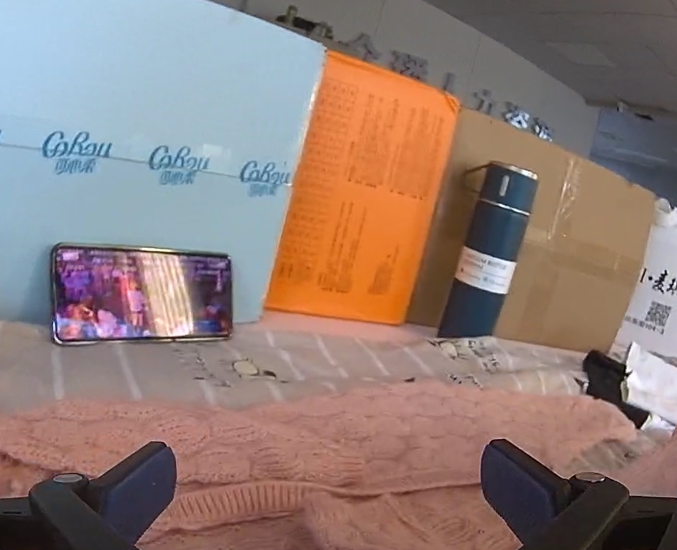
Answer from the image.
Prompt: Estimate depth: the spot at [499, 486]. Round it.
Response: The spot at [499, 486] sits about 12cm away.

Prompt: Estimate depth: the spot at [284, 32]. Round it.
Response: The spot at [284, 32] sits about 44cm away.

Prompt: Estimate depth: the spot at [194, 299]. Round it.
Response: The spot at [194, 299] sits about 43cm away.

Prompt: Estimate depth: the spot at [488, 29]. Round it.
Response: The spot at [488, 29] sits about 456cm away.

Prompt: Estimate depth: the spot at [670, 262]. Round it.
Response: The spot at [670, 262] sits about 83cm away.

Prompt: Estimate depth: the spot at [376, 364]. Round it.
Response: The spot at [376, 364] sits about 48cm away.

